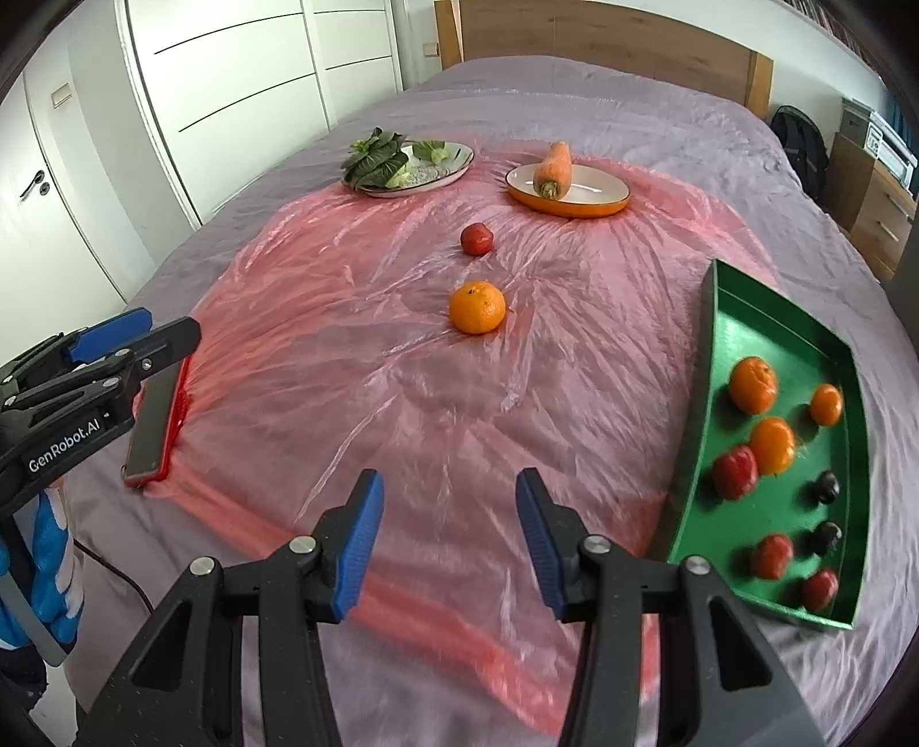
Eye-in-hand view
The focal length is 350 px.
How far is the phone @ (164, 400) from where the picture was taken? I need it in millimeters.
It's 287 millimeters away.

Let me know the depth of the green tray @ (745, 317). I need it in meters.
Maybe 0.258 meters.

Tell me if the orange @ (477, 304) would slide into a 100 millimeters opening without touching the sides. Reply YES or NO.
YES.

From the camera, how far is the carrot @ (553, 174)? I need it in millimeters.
Approximately 367 millimeters.

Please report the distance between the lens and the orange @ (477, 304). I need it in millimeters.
The camera is 270 millimeters from the orange @ (477, 304).

